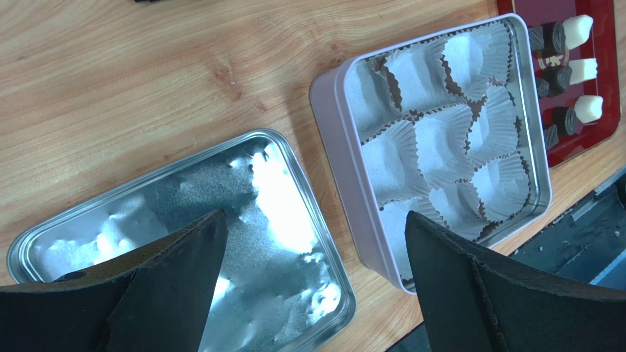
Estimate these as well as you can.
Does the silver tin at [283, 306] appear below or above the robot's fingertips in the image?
below
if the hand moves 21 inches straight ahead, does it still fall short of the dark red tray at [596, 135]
nope
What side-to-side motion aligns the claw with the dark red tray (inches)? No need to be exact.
14 right
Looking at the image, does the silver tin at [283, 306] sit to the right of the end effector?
nope
